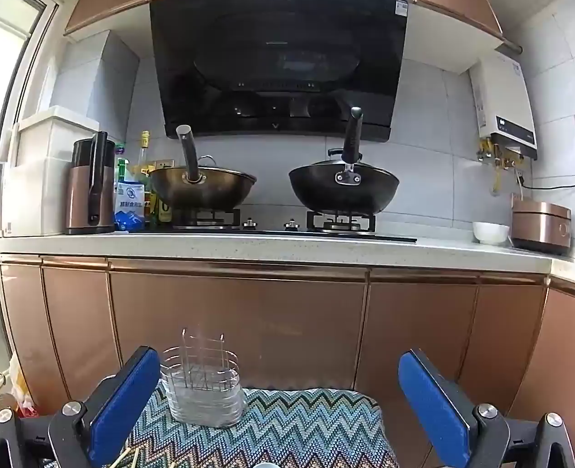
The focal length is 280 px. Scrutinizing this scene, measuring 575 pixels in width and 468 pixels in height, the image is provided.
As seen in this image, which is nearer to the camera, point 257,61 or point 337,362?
point 337,362

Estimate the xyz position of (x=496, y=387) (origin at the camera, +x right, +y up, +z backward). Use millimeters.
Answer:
(640, -432, -573)

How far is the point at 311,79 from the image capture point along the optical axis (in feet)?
2.677

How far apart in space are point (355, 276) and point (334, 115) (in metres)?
0.717

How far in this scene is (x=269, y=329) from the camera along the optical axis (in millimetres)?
555

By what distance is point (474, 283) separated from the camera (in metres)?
0.553

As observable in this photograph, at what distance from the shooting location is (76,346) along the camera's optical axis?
55.9 cm

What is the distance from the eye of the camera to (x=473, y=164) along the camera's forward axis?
110.4 cm

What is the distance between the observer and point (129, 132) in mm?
1103

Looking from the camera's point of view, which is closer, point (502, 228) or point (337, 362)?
point (337, 362)

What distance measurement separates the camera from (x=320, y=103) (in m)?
0.978

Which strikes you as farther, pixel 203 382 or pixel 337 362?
pixel 337 362

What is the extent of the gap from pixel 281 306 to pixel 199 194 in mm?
393

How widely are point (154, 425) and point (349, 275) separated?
0.484 m

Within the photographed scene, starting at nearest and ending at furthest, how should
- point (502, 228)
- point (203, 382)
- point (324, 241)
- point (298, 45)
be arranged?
1. point (203, 382)
2. point (324, 241)
3. point (298, 45)
4. point (502, 228)

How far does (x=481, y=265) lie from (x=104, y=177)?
0.965 meters

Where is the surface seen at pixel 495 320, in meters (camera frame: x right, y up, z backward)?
(0.549, -0.205, -0.561)

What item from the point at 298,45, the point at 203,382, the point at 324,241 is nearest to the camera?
the point at 203,382

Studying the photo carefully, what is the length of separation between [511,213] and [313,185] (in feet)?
3.476

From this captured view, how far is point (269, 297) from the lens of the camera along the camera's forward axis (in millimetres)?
549

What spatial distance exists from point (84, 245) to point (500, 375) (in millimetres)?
1172

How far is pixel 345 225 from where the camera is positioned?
0.835 meters

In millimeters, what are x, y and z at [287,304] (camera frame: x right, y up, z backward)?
(0, -139, -550)
